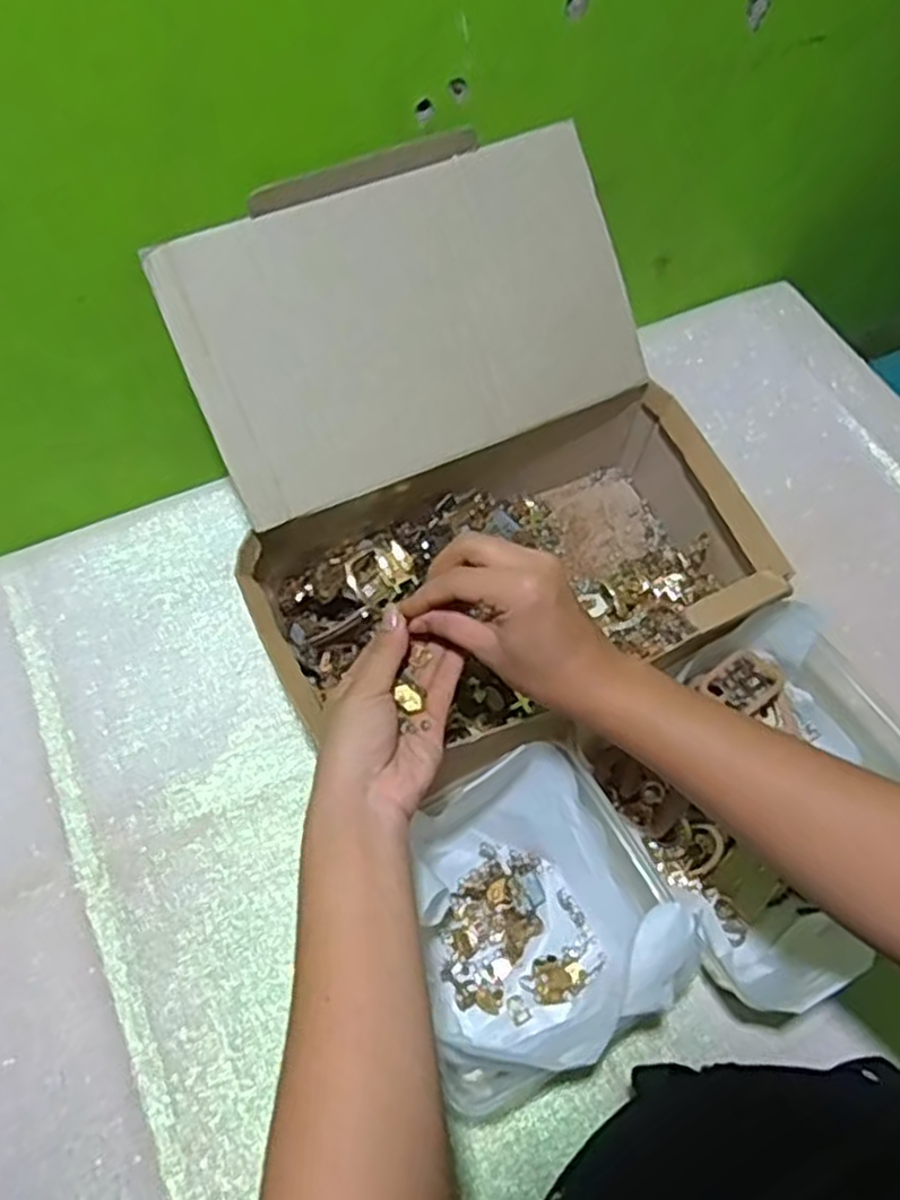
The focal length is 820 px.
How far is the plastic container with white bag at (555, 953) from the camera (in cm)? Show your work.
Opposite edges: (445, 1101), (694, 917)
Actual size ≈ 18.5 cm
Size in pixels = sqrt((694 - 445)^2 + (1101 - 917)^2) = 310 px
Distance from the camera = focal length * actual size / size in pixels = 820 * 18.5 / 310 = 48.9 cm
